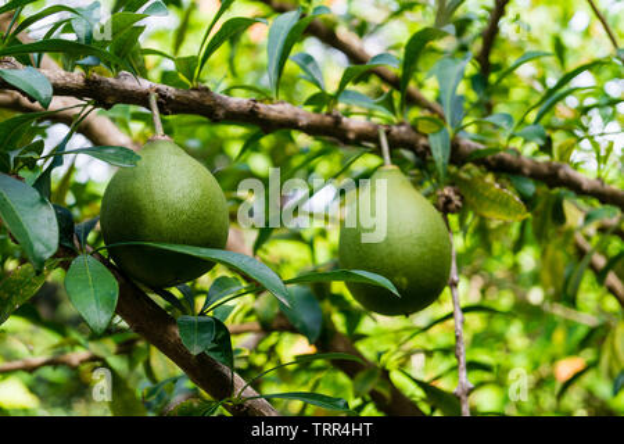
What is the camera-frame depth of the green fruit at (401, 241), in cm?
142.8
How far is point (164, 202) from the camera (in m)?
1.280
